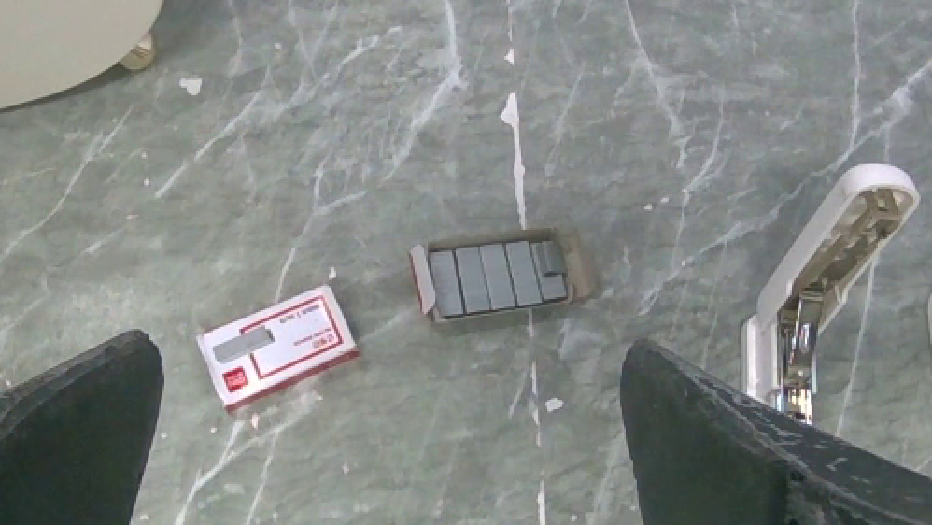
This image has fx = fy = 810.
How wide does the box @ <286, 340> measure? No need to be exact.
Probably around 4 cm.
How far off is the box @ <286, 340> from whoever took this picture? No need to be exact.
Around 38 cm.
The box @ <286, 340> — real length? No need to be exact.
My estimate is 7 cm.
